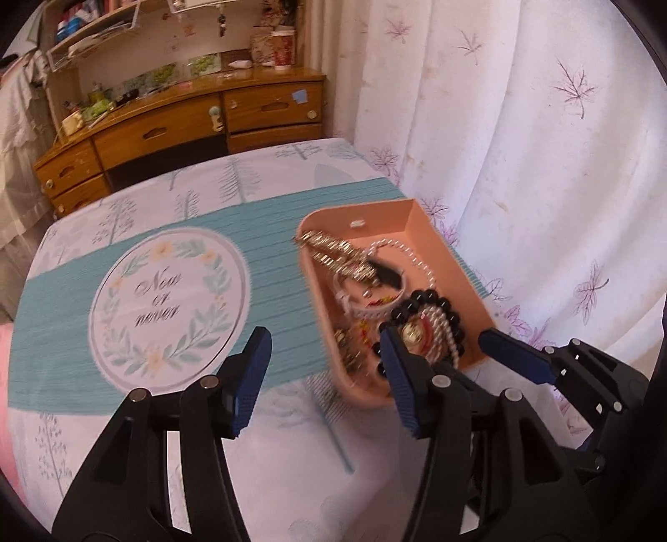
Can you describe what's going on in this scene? A robot gripper's dark fingers reach over a bed or table covered with a printed white and teal cloth, where a peach-coloured tray holds a jumble of beads and jewellery. Behind it stands a wooden piece of furniture with drawers and small items on top, and a pale curtain with a leafy print hangs on the right.
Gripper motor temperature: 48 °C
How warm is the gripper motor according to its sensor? 48 °C
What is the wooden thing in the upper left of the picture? It is a wooden dresser or desk with drawers.
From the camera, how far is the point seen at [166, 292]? Looks like 22.0 cm.
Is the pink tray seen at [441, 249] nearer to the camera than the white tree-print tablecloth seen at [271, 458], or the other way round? The white tree-print tablecloth is closest.
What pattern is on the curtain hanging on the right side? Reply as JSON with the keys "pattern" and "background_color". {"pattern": "scattered purple and pink leaf or branch shapes", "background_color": "white"}
